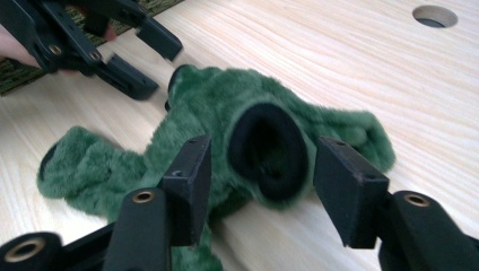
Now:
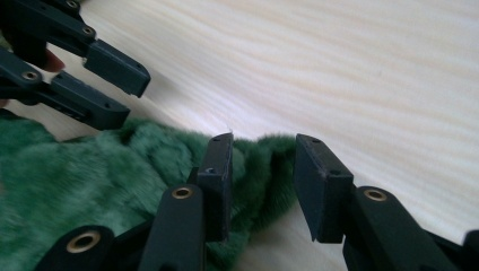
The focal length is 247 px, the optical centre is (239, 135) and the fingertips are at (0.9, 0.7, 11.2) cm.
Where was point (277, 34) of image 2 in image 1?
[339, 50]
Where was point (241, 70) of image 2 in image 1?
[311, 74]
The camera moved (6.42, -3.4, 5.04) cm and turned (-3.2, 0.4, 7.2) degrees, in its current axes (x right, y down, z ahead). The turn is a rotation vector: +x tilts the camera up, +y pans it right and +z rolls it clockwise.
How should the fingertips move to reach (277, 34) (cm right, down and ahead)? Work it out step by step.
Match in image 1: (339, 50)
Lens distortion: small
Without the rotation = (339, 50) rotated by (3.2, -0.4, -7.2) degrees = (327, 22)
Disparity in x = 327 - 277 = 50 px
Pixels from centre = 327 - 239 = 88 px
Depth = (focal length · move right - pixels from centre · move ahead) / disparity = (247 · 6.42 - 88 · 5.04) / 50 = (1585.74 - 443.52) / 50 = 1142.22 / 50 = 22.8 cm
Right of the camera = (x - centre x) · depth / focal length = (277 - 239) · 22.8 / 247 = 3.5 cm
Down from the camera = (y - centre y) · depth / focal length = (34 - 135) · 22.8 / 247 = -9.3 cm
Offset = (right, down, depth) - fingertips = (3.5, -9.3, 22.8) - (0.9, 0.7, 11.2) = (2.6, -10.0, 11.6) cm
Is that point where the fingertips would close? no
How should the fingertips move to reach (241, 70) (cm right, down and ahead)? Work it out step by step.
Match in image 1: (311, 74)
Lens distortion: small
Without the rotation = (311, 74) rotated by (3.2, -0.4, -7.2) degrees = (301, 51)
Disparity in x = 301 - 241 = 60 px
Pixels from centre = 301 - 239 = 62 px
Depth = (focal length · move right - pixels from centre · move ahead) / disparity = (247 · 6.42 - 62 · 5.04) / 60 = (1585.74 - 312.48) / 60 = 1273.26 / 60 = 21.2 cm
Right of the camera = (x - centre x) · depth / focal length = (241 - 239) · 21.2 / 247 = 0.2 cm
Down from the camera = (y - centre y) · depth / focal length = (70 - 135) · 21.2 / 247 = -5.6 cm
Offset = (right, down, depth) - fingertips = (0.2, -5.6, 21.2) - (0.9, 0.7, 11.2) = (-0.7, -6.3, 10.0) cm
Is that point where the fingertips would close? no
